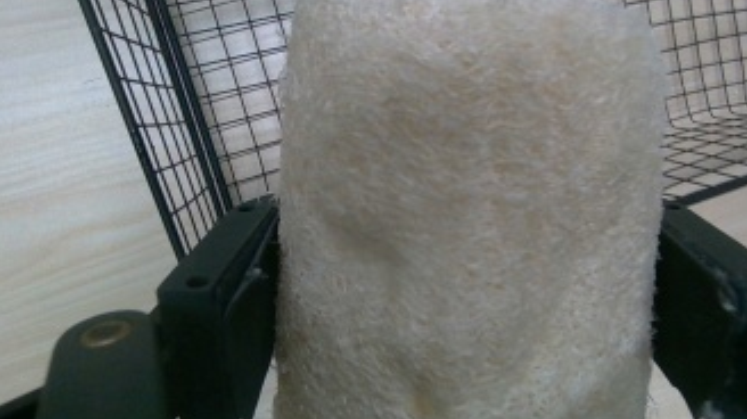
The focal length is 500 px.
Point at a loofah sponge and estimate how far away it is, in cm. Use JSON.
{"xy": [474, 92], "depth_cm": 6.4}
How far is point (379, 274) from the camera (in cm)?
7.0
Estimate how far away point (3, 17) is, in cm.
18.7
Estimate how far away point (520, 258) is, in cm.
6.8
